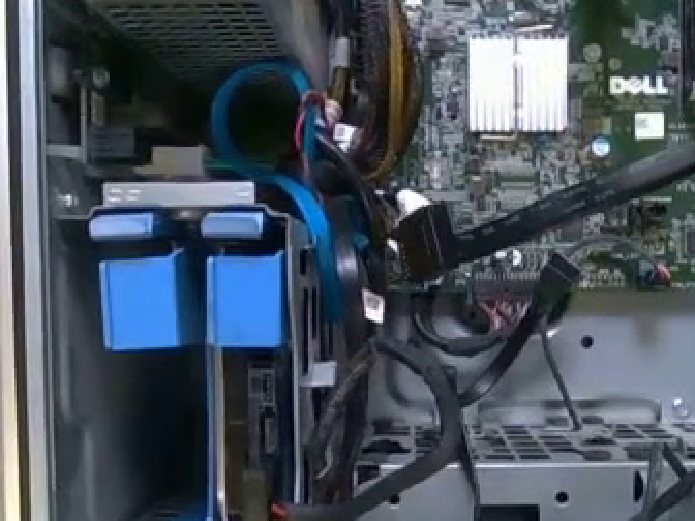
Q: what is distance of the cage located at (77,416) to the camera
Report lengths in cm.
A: Roughly 25.9 centimetres
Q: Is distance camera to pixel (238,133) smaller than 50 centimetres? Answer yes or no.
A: Yes
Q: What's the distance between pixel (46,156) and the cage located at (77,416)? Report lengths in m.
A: Roughly 0.080 metres
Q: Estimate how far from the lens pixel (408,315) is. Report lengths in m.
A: Roughly 0.376 metres
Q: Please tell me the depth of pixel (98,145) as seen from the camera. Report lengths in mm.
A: Roughly 257 millimetres
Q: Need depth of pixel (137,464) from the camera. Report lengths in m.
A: Roughly 0.309 metres
